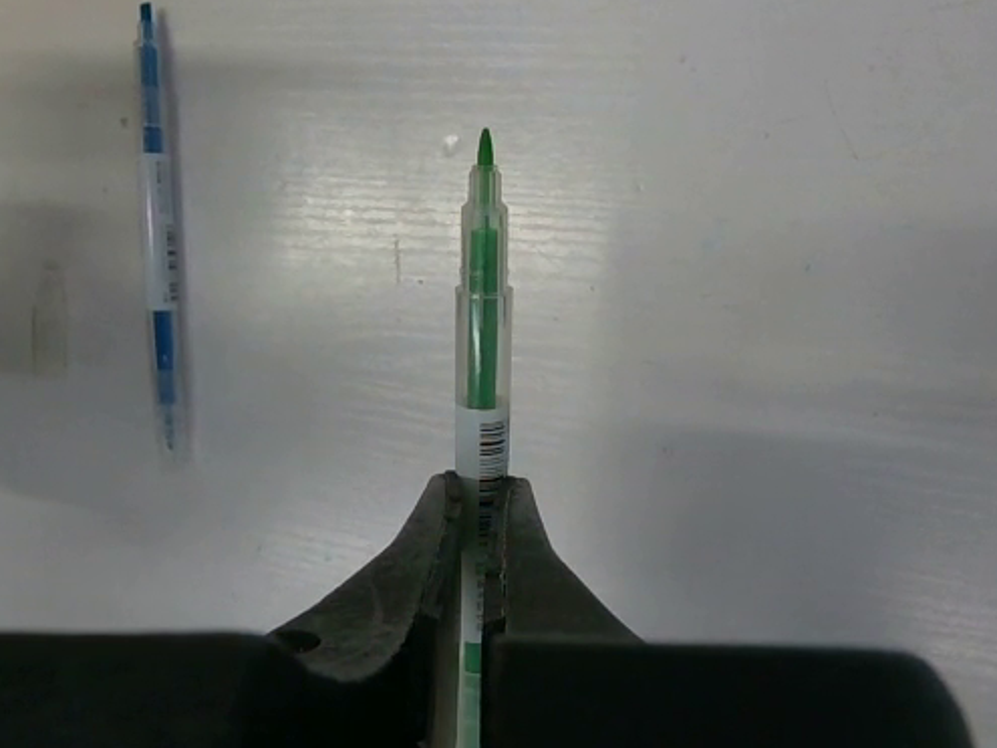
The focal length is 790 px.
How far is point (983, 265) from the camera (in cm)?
20.4
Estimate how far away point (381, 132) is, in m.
0.232
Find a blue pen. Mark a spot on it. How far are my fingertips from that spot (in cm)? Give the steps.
Where the fingertips would meet: at (481, 497), depth ≈ 14.9 cm
Blue pen: at (158, 170), depth ≈ 24.4 cm
Forward = object depth - fingertip depth = 24.4 - 14.9 = 9.5 cm
Right of the fingertips ≈ -10.4 cm
Down from the fingertips ≈ -8.9 cm
Distance = √(forward² + right² + down²) = √(9.5² + (-10.4)² + (-8.9)²) = 16.7 cm
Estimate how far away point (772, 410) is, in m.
0.221
